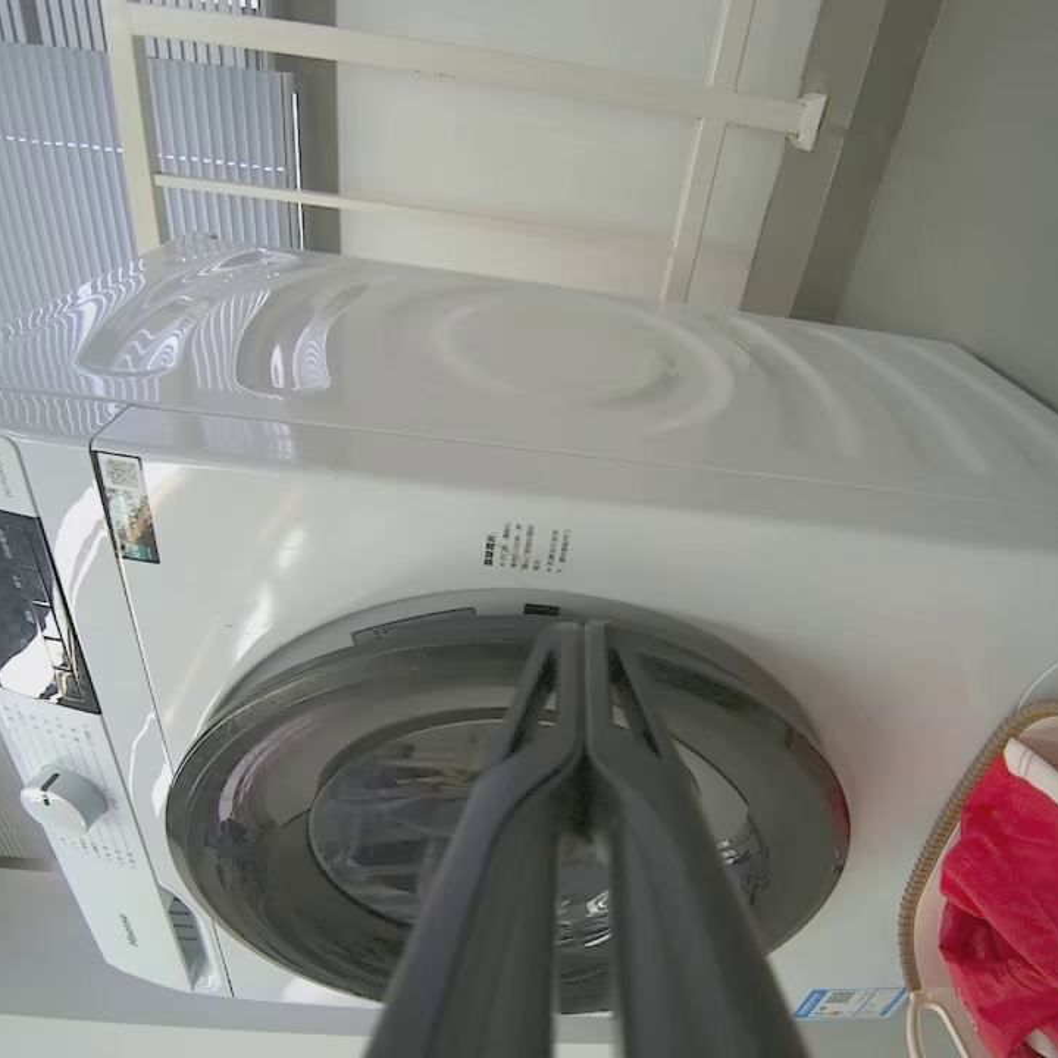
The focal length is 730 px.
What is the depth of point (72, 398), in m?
0.414
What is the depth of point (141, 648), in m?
0.452
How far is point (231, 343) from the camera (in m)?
0.508
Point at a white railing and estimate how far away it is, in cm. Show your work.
Pixel: (709, 100)
Edge pixels: (124, 149), (719, 149)
Size in the image = 719 - 124 = 595 px
Physical size ≈ 87.4 cm
Distance = focal length * physical size / size in the image = 730 * 87.4 / 595 = 107.2 cm
